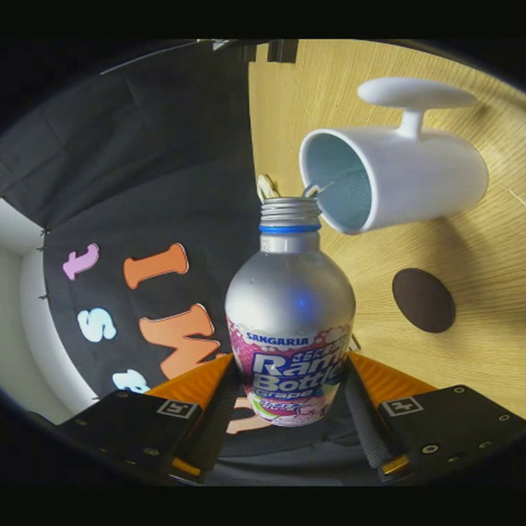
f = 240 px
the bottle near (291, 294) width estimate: 2.3 in
